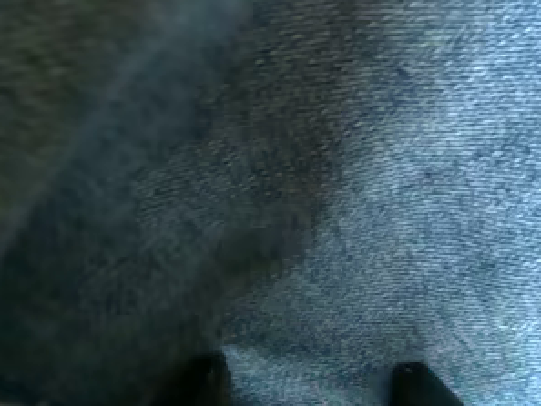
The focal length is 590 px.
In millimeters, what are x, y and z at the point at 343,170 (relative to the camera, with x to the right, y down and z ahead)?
(10, -5, 84)

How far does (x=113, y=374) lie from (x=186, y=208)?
0.096ft

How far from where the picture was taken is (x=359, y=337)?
0.091 metres

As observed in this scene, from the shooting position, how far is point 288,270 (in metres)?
0.089

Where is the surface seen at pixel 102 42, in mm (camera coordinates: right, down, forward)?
(-22, -21, 80)

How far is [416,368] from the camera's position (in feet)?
0.284

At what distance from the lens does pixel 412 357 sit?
9.2cm

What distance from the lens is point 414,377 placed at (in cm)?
8.4

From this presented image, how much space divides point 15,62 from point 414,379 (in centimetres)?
7.0

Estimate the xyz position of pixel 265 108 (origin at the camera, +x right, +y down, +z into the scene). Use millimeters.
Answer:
(-1, -13, 83)

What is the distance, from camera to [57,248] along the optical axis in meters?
0.090

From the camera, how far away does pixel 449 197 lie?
0.084 metres

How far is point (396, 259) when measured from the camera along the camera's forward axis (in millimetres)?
87

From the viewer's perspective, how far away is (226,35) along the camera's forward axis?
81mm

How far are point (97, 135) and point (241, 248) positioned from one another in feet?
0.085

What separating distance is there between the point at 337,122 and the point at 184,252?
29mm
